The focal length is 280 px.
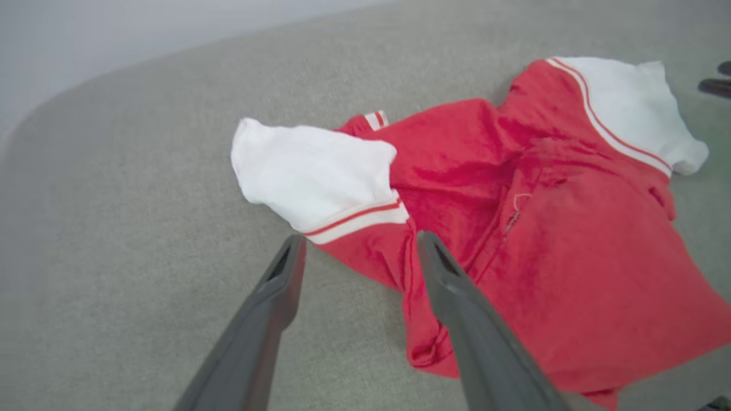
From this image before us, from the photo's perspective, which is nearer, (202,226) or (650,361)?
(650,361)

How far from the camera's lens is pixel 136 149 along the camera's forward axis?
0.847 feet

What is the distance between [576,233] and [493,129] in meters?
0.097

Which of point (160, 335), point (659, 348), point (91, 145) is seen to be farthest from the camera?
point (91, 145)

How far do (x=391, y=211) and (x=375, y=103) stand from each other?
0.406ft

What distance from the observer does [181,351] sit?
0.198 meters

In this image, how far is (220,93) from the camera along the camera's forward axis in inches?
10.89

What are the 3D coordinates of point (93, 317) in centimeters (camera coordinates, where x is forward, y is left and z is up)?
(20.9, 21.3, -9.5)

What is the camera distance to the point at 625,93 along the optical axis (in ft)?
0.798

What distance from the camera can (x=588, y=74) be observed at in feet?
0.818

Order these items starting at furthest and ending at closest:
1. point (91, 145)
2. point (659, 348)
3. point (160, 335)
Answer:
point (91, 145)
point (160, 335)
point (659, 348)

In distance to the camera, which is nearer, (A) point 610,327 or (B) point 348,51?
(A) point 610,327

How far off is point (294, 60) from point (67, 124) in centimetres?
25.2

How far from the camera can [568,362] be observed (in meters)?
0.148

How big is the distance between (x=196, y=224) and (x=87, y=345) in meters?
0.123

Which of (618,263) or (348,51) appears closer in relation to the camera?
(618,263)

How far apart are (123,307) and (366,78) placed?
0.931 feet

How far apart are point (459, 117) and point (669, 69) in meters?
0.250

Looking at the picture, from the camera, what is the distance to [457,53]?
279 mm

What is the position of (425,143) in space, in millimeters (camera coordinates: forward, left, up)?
(218, -48, 42)

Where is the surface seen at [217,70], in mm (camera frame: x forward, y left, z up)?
(290, 154, 133)

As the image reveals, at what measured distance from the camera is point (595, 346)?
0.485ft

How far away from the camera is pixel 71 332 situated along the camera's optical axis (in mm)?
206
